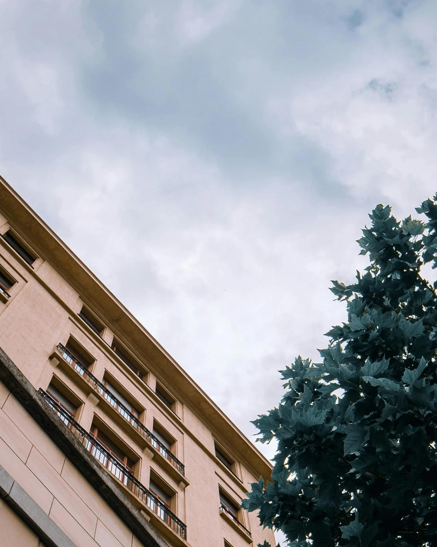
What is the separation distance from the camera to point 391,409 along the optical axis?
469 centimetres

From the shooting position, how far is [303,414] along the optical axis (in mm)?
5594

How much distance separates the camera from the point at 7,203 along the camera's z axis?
23.1 m

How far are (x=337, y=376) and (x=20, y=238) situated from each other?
781 inches

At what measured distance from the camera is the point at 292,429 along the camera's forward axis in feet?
18.4

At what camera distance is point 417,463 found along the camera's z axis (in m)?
4.70

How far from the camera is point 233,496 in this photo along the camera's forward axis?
69.2ft

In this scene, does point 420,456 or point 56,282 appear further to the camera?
point 56,282

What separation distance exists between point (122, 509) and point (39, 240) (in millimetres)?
16764

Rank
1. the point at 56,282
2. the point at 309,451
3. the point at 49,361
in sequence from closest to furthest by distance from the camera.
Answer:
the point at 309,451
the point at 49,361
the point at 56,282

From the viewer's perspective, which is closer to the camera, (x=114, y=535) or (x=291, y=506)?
(x=291, y=506)

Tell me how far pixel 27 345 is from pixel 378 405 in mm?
12886

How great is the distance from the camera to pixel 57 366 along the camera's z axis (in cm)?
1648

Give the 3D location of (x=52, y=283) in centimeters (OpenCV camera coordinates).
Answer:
(-683, 40, 2188)

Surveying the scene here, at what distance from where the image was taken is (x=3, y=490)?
6.53 meters

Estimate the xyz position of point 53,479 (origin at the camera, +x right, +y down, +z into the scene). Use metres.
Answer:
(-2.41, 3.01, 7.80)

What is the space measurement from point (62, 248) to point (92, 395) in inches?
359

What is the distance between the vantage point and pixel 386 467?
4954 mm

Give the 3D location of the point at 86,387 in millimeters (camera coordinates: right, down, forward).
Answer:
(-4134, 3588, 16709)

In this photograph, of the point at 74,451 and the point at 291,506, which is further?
the point at 74,451

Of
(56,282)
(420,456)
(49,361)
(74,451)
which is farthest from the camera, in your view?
(56,282)

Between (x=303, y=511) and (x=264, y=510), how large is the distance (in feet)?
1.44

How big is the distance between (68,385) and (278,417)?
11.7m
